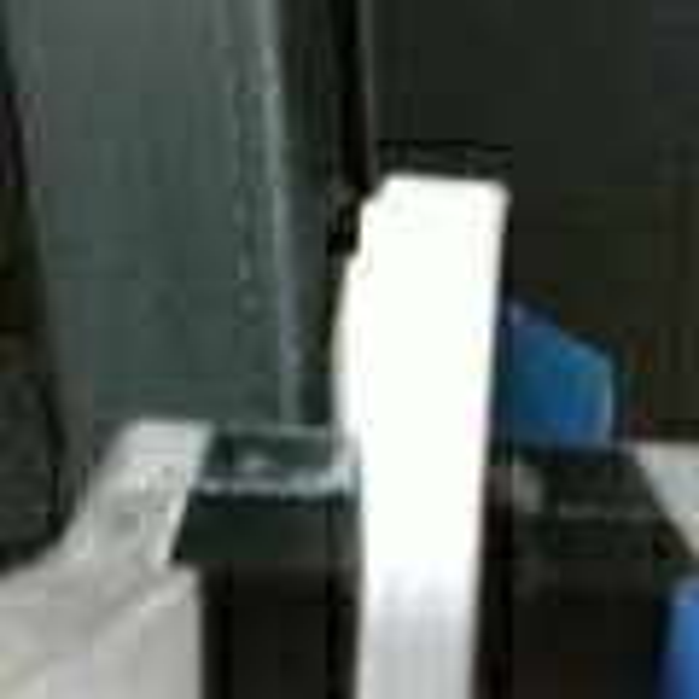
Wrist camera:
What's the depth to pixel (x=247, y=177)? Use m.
0.071 m
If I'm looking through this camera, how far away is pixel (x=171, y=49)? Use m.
0.081 m
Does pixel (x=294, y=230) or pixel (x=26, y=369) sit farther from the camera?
Pixel (x=26, y=369)
